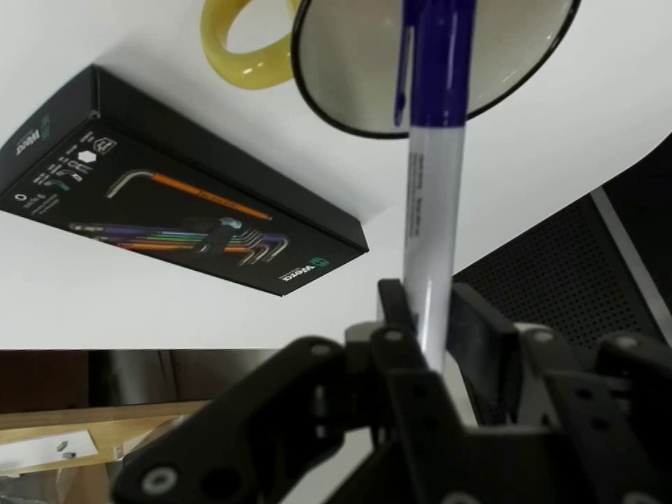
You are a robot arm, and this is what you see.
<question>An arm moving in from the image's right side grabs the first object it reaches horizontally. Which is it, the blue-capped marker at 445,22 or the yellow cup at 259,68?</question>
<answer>The blue-capped marker.</answer>
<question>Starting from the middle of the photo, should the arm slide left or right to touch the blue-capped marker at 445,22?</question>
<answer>Right.</answer>
